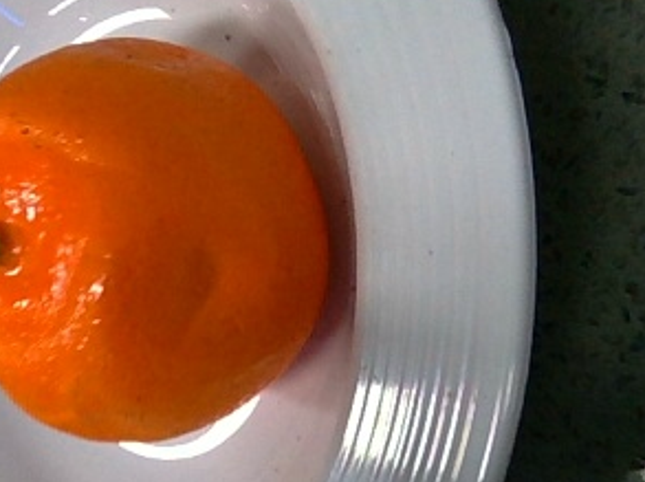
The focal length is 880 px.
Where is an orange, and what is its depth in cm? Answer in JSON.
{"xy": [130, 243], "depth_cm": 13.2}
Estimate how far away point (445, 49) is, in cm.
12.0
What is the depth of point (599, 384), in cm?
14.3
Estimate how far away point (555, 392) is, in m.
0.149
